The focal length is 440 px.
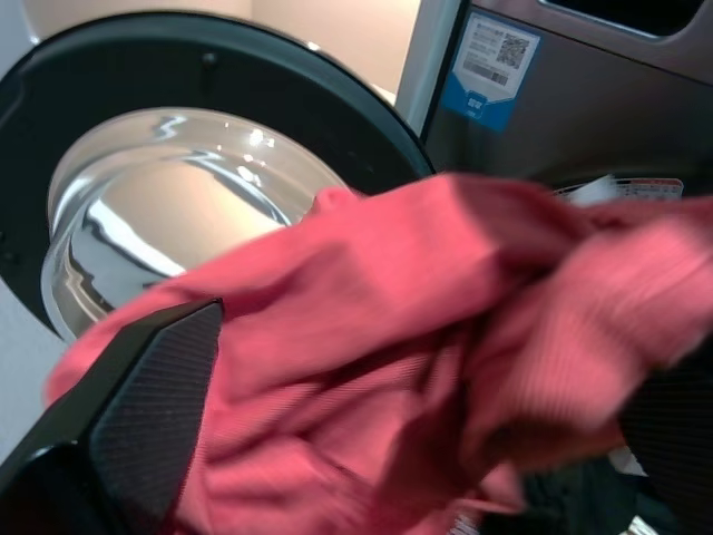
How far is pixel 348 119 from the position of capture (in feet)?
1.020

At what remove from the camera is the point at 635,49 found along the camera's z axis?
0.905 feet

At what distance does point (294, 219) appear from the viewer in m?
0.352

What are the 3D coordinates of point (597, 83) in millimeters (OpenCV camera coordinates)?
(167, -131, 297)

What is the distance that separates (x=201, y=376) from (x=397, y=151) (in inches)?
10.41

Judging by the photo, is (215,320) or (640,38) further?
(640,38)

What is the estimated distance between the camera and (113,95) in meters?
0.298

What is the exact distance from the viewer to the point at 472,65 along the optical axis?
1.118ft

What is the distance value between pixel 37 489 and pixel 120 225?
32.7 centimetres

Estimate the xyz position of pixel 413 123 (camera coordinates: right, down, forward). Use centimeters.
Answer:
(5.2, -13.1, 37.8)

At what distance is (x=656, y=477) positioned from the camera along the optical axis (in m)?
0.083

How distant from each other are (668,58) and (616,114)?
0.041 meters

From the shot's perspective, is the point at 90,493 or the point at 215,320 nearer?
the point at 90,493

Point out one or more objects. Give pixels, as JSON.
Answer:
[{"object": "red cloth", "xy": [446, 334]}]

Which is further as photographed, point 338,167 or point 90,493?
point 338,167

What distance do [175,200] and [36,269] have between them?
0.168 metres

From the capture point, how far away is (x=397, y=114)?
334 mm

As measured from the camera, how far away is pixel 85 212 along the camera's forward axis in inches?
13.32
